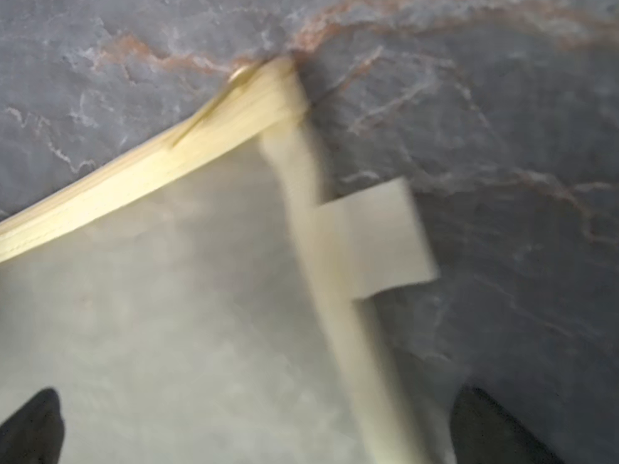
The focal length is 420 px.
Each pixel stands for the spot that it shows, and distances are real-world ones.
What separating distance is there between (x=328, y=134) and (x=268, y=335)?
56 millimetres

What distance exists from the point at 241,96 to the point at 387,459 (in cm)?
9.6

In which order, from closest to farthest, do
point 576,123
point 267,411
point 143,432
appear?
1. point 576,123
2. point 267,411
3. point 143,432

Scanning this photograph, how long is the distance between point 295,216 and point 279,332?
3.2cm

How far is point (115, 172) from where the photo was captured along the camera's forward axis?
0.447 ft

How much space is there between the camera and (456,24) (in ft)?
0.299

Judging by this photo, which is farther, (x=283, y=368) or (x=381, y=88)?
(x=283, y=368)

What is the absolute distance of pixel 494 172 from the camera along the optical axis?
0.095 metres

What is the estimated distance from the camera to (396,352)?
0.111m

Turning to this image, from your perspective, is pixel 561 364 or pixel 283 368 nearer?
pixel 561 364

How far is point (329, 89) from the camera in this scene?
0.341 feet

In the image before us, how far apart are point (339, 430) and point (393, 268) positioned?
0.148 ft

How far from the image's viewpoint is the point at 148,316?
142mm

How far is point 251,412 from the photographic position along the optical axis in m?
0.132

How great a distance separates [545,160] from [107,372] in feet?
0.497

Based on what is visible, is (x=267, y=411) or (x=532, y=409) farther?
(x=267, y=411)

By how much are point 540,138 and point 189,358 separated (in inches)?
4.41

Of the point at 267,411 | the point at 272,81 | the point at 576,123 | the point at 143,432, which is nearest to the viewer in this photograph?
the point at 576,123

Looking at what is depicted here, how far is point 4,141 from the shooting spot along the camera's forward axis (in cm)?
15.8

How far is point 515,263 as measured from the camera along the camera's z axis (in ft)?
0.319

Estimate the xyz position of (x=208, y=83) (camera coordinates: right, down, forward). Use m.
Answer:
(-0.030, -0.041, 0.116)

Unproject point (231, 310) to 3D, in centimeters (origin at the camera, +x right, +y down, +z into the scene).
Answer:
(-2.4, 2.1, 12.8)

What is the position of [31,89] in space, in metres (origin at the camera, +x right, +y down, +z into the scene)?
(-0.108, -0.051, 0.146)
